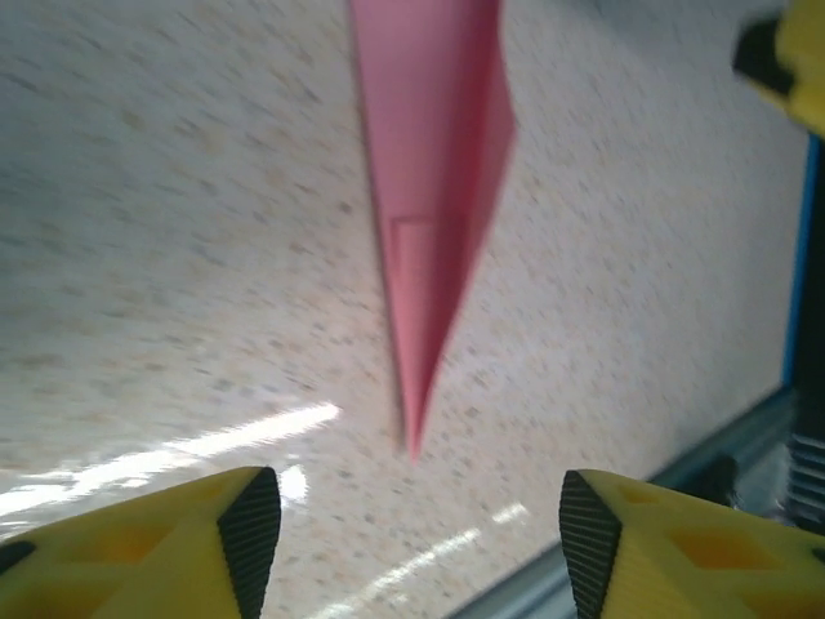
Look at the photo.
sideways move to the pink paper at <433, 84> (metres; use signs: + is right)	0.004
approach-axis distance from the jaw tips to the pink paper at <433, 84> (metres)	0.141
